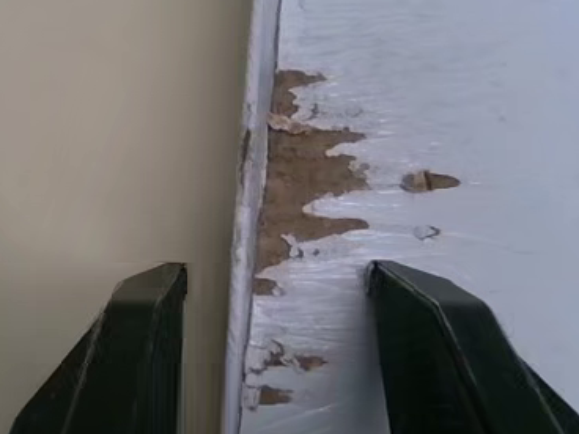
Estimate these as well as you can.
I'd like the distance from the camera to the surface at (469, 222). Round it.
Roughly 0.11 m from the viewpoint.
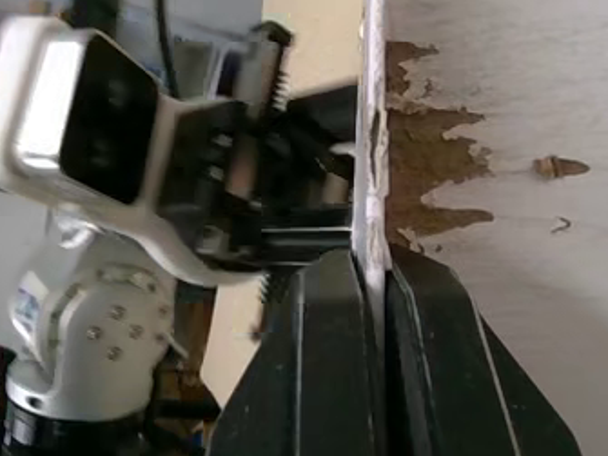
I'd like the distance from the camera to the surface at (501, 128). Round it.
Roughly 0.12 m from the viewpoint.
